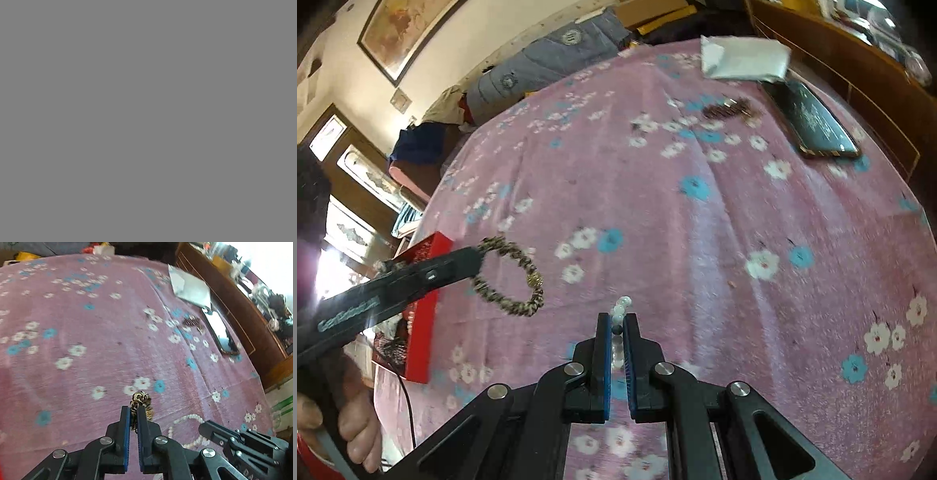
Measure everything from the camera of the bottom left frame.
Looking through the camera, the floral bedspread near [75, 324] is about 260 millimetres away.
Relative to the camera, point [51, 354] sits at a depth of 215 millimetres.
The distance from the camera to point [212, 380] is 291 millimetres.
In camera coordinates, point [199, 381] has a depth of 278 millimetres.
